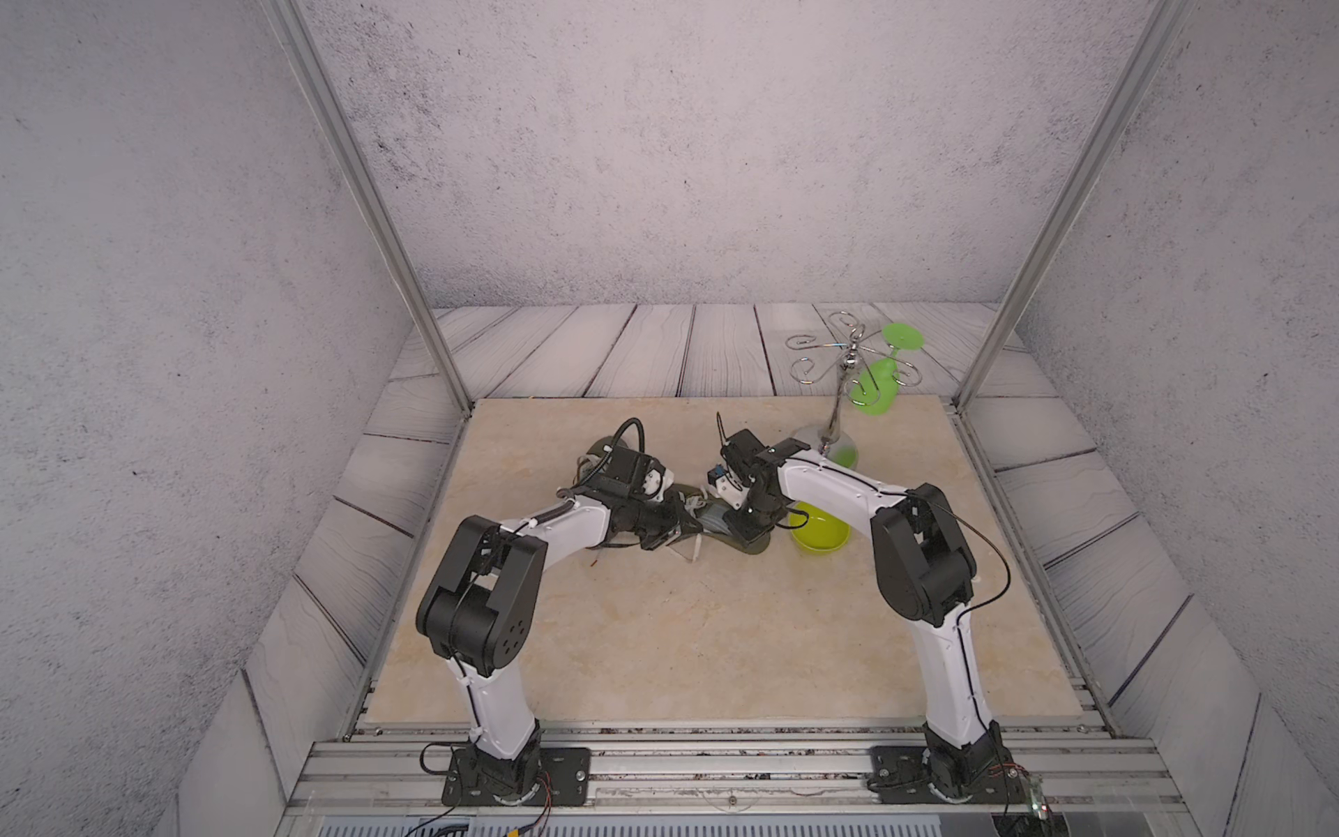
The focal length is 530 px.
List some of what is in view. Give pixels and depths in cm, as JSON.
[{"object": "green plastic wine glass", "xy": [870, 395], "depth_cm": 103.4}, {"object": "aluminium base rail", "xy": [694, 770], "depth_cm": 76.5}]
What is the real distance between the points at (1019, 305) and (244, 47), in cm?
129.1
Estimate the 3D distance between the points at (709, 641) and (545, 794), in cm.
31.9
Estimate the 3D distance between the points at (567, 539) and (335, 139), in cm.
73.1
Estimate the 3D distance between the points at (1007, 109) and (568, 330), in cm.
85.7
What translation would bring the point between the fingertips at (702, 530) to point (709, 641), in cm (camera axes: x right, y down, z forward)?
1.0, 17.8, -4.4
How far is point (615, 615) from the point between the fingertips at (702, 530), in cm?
20.9
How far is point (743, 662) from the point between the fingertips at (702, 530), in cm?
22.3
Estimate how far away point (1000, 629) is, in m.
0.883
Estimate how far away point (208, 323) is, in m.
0.597
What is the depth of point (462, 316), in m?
1.094
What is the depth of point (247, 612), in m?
0.653
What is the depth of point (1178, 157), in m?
0.720
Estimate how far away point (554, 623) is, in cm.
89.9
